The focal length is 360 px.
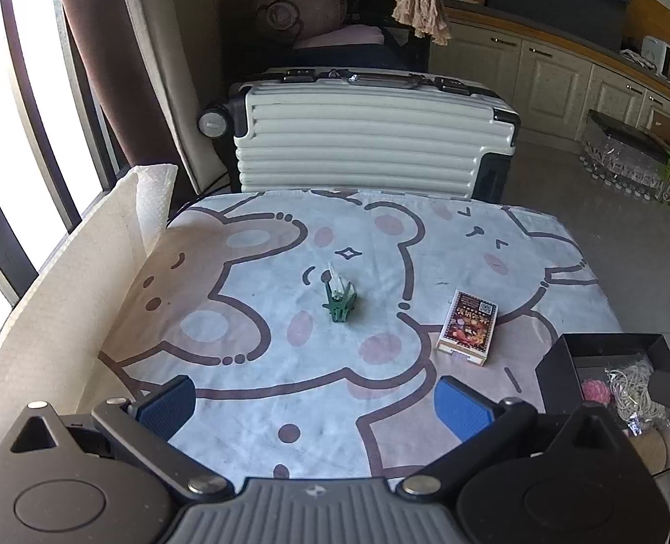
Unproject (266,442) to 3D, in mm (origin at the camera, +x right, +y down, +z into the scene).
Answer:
(-65, 162, 315)

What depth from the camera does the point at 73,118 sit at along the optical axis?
44.0 centimetres

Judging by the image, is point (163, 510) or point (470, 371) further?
point (470, 371)

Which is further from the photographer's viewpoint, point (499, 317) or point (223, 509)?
point (499, 317)

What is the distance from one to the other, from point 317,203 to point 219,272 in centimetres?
20.5

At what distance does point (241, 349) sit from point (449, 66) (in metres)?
1.216

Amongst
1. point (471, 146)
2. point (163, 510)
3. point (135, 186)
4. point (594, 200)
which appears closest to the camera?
point (163, 510)

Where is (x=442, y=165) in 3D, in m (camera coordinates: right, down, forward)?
(0.182, -0.183, 0.580)

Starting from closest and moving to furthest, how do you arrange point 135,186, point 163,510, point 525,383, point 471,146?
1. point 163,510
2. point 525,383
3. point 135,186
4. point 471,146

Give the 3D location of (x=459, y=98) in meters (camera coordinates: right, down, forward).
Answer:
(0.207, -0.292, 0.528)

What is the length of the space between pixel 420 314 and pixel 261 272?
0.705 feet

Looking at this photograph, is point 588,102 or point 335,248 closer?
point 335,248

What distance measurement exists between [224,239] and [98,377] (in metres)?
0.273

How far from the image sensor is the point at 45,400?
0.269 m

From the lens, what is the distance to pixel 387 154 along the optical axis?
22.54 inches

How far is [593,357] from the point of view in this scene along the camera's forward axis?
350 mm

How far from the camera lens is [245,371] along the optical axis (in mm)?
373

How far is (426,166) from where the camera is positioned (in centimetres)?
58.4

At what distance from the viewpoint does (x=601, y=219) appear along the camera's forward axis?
93.7cm

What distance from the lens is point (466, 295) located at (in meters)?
0.434

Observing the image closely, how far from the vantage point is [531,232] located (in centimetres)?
56.5

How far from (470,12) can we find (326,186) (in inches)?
37.80

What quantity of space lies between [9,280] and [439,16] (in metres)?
0.636
